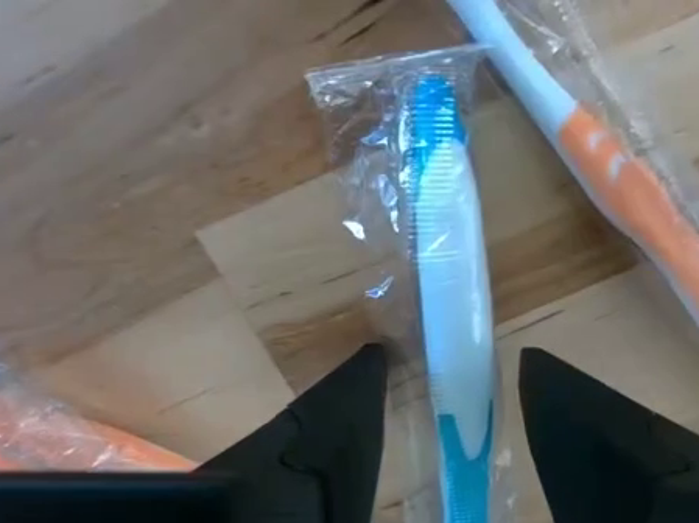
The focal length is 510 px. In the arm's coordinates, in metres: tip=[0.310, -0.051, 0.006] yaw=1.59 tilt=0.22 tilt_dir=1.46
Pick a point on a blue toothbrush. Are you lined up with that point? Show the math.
Blue toothbrush: at (450, 336)
Where the gripper would land: (449, 371)
Error right in the picture ≈ -0.006 m
Error up in the picture ≈ 0.017 m
Picture right, in the arm's axes = (cos(yaw), sin(yaw)) = (cos(1.59), sin(1.59)) = (-0.019, 1.000)
Picture up, in the arm's axes = (-sin(yaw), cos(yaw)) = (-1.000, -0.019)
Move = error right * picture right + error up * picture up = -0.006 * (-0.019, 1.000) + 0.017 * (-1.000, -0.019) = (-0.017, -0.006) m
Target = tip + move = (0.310, -0.051) + (-0.017, -0.006) = (0.293, -0.057) m
Distance to move = sqrt((-0.017)^2 + (-0.006)^2) = 0.018 m
Lined up (within 0.02 m)? 0.018 < 0.02, so yes
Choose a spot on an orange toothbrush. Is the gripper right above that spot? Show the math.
Orange toothbrush: at (667, 234)
Where the gripper would land: (449, 371)
Error right in the picture ≈ 0.039 m
Error up in the picture ≈ 0.032 m
Picture right, in the arm's axes = (cos(yaw), sin(yaw)) = (cos(1.59), sin(1.59)) = (-0.019, 1.000)
Picture up, in the arm's axes = (-sin(yaw), cos(yaw)) = (-1.000, -0.019)
Move = error right * picture right + error up * picture up = 0.039 * (-0.019, 1.000) + 0.032 * (-1.000, -0.019) = (-0.033, 0.038) m
Target = tip + move = (0.310, -0.051) + (-0.033, 0.038) = (0.277, -0.013) m
Distance to move = sqrt((-0.033)^2 + 0.038^2) = 0.050 m
Lined up (within 0.02 m)? 0.050 >= 0.02, so no
